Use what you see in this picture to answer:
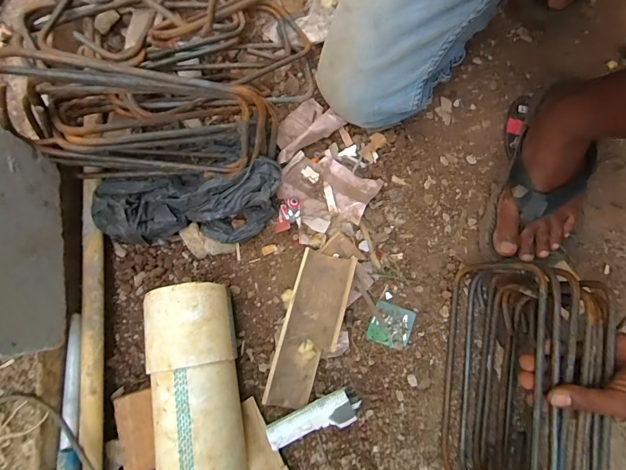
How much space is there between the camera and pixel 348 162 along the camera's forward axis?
0.494 m

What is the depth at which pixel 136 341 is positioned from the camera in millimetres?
462

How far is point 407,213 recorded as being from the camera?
0.486m

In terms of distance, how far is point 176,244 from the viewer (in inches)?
19.15

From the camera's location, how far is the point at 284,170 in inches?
19.22

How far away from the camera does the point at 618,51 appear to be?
1.749 feet

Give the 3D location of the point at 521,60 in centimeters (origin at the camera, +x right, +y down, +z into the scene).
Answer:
(30.1, -25.1, 52.7)

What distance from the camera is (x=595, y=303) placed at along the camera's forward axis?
0.368 m

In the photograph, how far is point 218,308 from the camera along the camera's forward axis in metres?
0.398

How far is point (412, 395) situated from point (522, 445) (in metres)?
0.147

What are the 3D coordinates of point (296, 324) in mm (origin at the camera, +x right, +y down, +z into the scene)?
(-20, 111, 452)

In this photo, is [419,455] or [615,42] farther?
[615,42]

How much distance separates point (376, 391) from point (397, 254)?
0.172 meters

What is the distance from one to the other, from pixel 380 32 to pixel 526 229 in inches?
11.67

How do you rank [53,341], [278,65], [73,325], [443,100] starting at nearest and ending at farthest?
1. [53,341]
2. [73,325]
3. [278,65]
4. [443,100]

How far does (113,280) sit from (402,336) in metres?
0.374

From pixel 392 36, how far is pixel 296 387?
0.404 metres

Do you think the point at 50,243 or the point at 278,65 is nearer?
the point at 50,243

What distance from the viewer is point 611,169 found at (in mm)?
506

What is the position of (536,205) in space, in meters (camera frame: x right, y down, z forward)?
(0.273, -0.037, 0.446)

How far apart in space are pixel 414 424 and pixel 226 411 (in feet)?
0.734

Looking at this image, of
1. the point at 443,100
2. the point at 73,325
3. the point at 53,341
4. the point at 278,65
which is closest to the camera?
the point at 53,341
